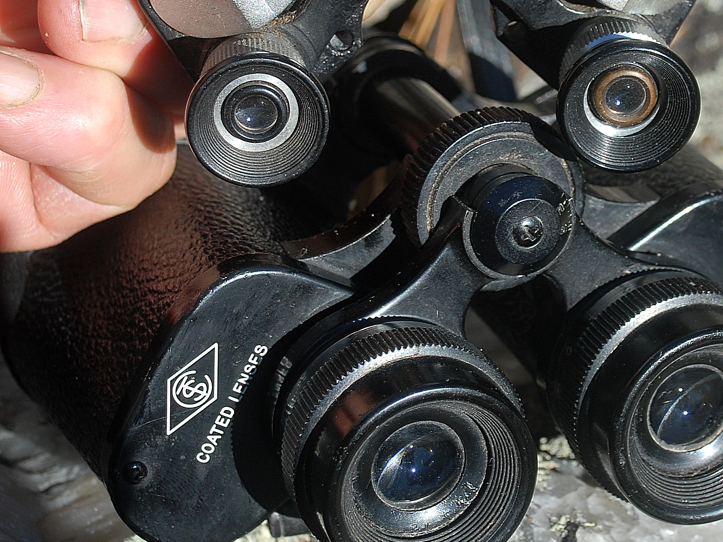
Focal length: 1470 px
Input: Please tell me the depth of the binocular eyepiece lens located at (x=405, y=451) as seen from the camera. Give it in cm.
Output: Close to 25.8 centimeters.
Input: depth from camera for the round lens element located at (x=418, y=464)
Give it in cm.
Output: It's roughly 25.9 centimeters from the lens.
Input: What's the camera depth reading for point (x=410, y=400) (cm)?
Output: 23.9 centimeters, roughly.
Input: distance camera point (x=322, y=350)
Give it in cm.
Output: It's 25.5 centimeters away.
